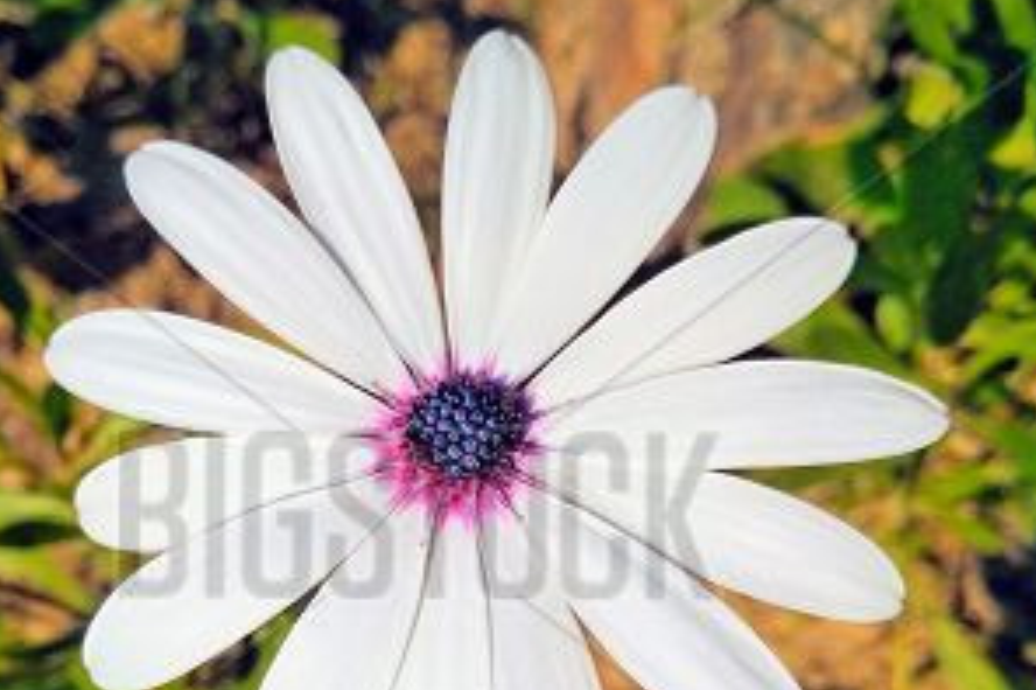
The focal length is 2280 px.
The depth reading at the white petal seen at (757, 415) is 0.154 m.
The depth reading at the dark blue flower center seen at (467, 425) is 0.168 m.
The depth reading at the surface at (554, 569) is 0.164 m.
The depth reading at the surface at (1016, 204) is 0.188 m.
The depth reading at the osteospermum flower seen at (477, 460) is 0.168 m.
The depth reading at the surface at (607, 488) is 0.164 m.
